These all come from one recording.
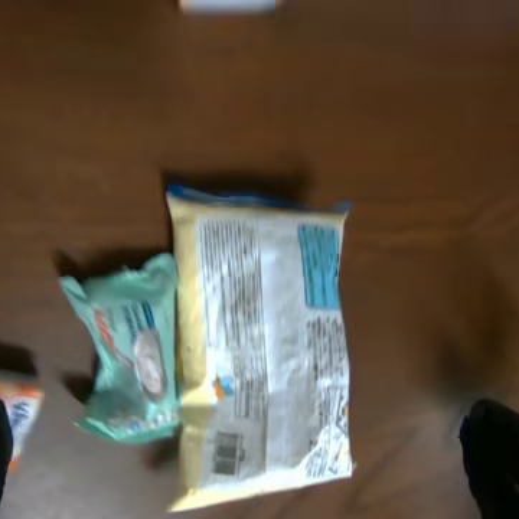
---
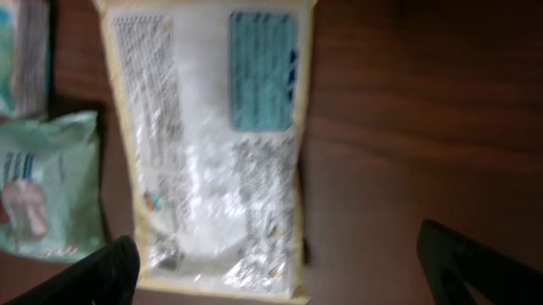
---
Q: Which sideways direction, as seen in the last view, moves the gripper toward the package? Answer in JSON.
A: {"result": "left"}
